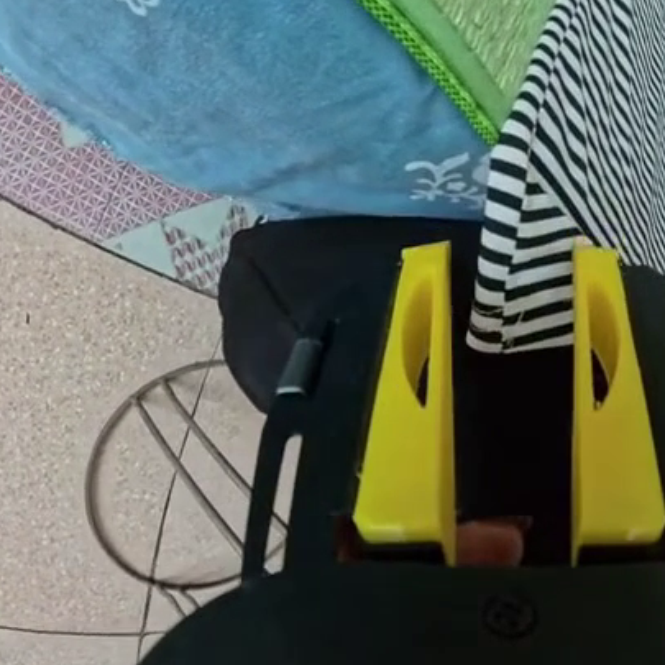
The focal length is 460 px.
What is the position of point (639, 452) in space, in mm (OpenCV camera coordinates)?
(47, 21, 62)

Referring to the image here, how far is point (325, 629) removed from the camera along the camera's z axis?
0.05m

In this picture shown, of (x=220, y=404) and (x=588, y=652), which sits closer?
(x=588, y=652)

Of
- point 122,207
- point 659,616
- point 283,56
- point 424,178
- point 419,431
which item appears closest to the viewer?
point 659,616

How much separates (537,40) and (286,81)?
0.304ft

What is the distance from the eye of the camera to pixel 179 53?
0.12 metres

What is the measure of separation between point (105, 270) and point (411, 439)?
51.4 centimetres

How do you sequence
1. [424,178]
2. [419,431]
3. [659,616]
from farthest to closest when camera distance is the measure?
1. [424,178]
2. [419,431]
3. [659,616]

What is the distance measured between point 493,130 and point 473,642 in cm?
13.5

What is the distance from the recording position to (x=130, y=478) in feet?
1.93

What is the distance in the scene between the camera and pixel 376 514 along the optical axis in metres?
0.07

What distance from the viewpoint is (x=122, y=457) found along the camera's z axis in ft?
1.89

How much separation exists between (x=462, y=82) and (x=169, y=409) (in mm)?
564

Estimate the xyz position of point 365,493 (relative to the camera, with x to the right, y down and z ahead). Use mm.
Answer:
(4, 25, 72)

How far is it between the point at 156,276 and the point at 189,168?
0.37 metres

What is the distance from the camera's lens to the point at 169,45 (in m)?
0.12

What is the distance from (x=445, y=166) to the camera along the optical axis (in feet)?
0.50

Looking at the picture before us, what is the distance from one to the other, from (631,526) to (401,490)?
3.5 cm

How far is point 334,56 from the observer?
0.366 ft

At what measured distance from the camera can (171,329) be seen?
1.878 ft

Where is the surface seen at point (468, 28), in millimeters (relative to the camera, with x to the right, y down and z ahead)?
(34, -88, 112)

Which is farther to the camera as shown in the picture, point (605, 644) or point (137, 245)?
point (137, 245)

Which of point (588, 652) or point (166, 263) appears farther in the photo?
point (166, 263)
